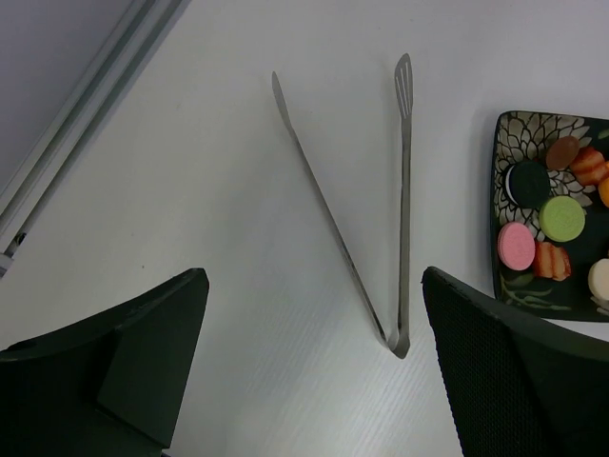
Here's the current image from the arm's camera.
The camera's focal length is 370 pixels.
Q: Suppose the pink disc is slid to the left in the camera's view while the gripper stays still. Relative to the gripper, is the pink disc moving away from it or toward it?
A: toward it
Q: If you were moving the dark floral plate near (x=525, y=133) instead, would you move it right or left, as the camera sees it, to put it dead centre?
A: left
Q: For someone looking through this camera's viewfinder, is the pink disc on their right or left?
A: right
